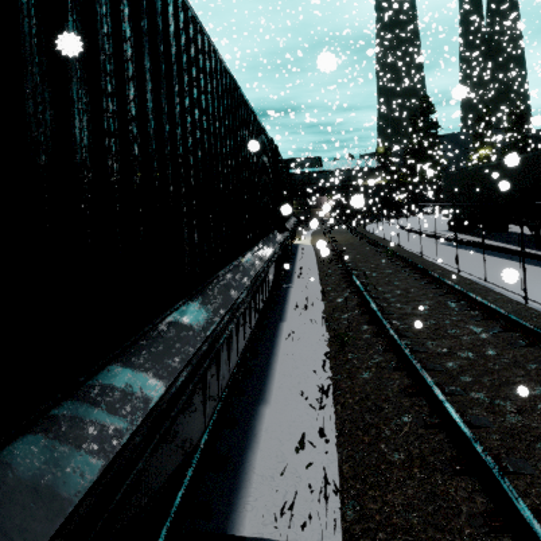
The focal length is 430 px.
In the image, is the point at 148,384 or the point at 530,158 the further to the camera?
the point at 530,158

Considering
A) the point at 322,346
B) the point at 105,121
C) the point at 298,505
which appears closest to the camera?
the point at 105,121

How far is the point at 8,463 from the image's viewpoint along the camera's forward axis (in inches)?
49.9

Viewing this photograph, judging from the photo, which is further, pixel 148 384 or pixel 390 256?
pixel 390 256

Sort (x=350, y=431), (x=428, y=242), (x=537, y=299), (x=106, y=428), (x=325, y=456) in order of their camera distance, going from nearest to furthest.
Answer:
(x=106, y=428) → (x=325, y=456) → (x=350, y=431) → (x=537, y=299) → (x=428, y=242)

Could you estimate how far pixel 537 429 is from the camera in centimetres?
438

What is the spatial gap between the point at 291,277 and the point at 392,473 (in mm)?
9708

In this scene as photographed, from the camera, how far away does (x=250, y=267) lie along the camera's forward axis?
17.9ft

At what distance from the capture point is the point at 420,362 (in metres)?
5.98

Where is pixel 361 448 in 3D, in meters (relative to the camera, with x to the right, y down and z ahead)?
(0.88, 1.67, 4.42)

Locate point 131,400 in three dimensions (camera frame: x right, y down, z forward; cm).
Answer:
(-57, 52, 187)

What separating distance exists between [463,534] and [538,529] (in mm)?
488

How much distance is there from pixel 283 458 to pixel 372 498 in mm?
868

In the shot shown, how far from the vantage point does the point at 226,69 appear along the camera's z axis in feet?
16.5

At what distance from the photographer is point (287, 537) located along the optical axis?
10.3ft

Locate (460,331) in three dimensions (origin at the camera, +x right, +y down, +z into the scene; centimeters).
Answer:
(321, 99, 743)

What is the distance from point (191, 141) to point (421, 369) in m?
3.86

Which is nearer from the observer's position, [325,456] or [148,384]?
[148,384]

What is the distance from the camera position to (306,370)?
249 inches

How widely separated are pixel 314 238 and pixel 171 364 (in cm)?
2700

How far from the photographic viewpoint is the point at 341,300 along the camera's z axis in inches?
406

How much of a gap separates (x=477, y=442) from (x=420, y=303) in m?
5.90

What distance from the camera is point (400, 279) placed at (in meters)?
12.4
